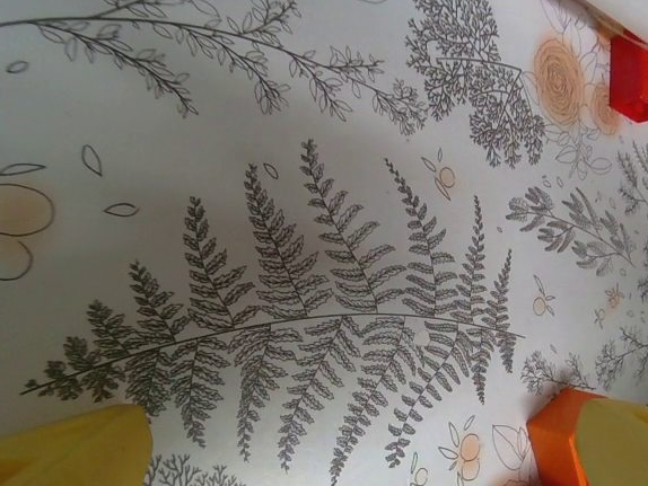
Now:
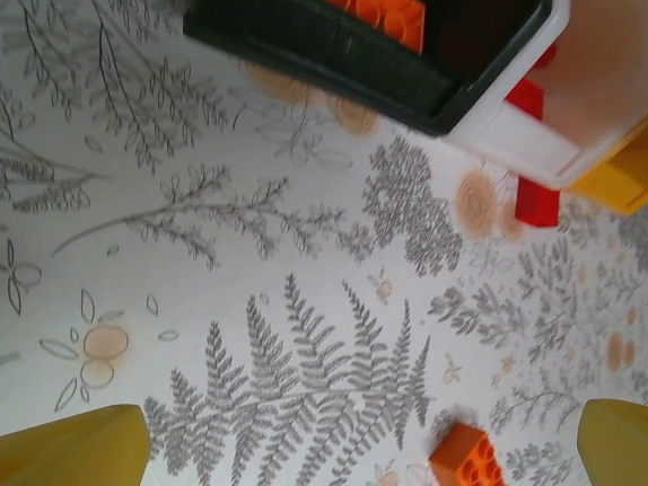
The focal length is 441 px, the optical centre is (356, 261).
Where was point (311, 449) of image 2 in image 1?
[355, 395]
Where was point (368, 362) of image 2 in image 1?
[430, 277]
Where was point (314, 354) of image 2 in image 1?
[351, 259]
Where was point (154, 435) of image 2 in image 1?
[107, 361]
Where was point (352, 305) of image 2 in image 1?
[402, 194]
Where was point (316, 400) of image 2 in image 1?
[359, 326]
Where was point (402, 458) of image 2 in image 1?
[485, 414]
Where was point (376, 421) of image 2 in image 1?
[446, 360]
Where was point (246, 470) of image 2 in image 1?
[260, 421]
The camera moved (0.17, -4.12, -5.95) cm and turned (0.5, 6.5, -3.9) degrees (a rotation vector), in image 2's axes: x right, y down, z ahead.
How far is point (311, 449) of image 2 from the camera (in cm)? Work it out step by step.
Match in image 1: (355, 395)
Lens distortion: small
Without the rotation = (355, 395) rotated by (-0.5, -6.5, 3.9) degrees = (295, 398)
Shift in y = 398 - 449 = -51 px
Pixels from centre = 398 - 261 = 137 px
Depth = (focal length · move down - pixels from centre · move ahead) / shift = (441 · (-4.12) - 137 · (-5.95)) / (-51) = (-1816.92 - (-815.15)) / (-51) = -1001.77 / (-51) = 19.6 cm
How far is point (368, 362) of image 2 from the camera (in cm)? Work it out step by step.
Match in image 1: (430, 277)
Lens distortion: small
Without the rotation = (430, 277) rotated by (-0.5, -6.5, 3.9) degrees = (378, 284)
Shift in y = 284 - 362 = -78 px
Pixels from centre = 284 - 261 = 23 px
Depth = (focal length · move down - pixels from centre · move ahead) / shift = (441 · (-4.12) - 23 · (-5.95)) / (-78) = (-1816.92 - (-136.85)) / (-78) = -1680.07 / (-78) = 21.5 cm
